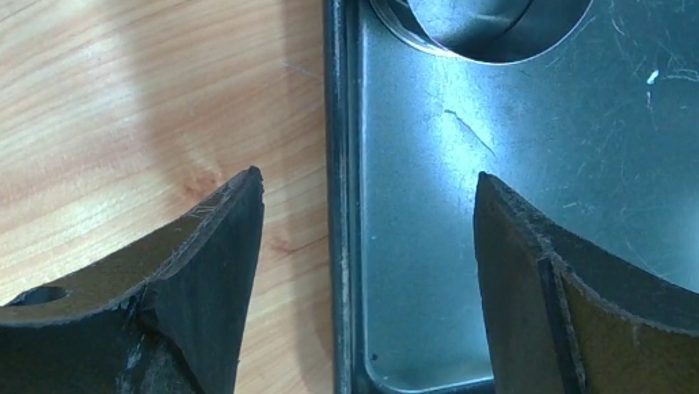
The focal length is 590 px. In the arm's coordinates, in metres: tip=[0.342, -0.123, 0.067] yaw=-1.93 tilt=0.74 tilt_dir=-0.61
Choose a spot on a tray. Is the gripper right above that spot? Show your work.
Tray: pixel (691, 101)
Spot straight below the gripper: (341, 151)
Error right in the image: about 0.151 m
Error up in the image: about 0.008 m
Image right, in the arm's axes = (cos(yaw), sin(yaw)) = (cos(-1.93), sin(-1.93)) = (-0.352, -0.936)
Image up, in the arm's axes = (-sin(yaw), cos(yaw)) = (0.936, -0.352)
Move = error right * image right + error up * image up = 0.151 * (-0.352, -0.936) + 0.008 * (0.936, -0.352) = (-0.046, -0.144) m
New position = tip + move = (0.342, -0.123) + (-0.046, -0.144) = (0.296, -0.267) m
Distance to move = sqrt((-0.046)^2 + (-0.144)^2) = 0.151 m
Lined up (within 0.02 m)? 0.151 >= 0.02, so no
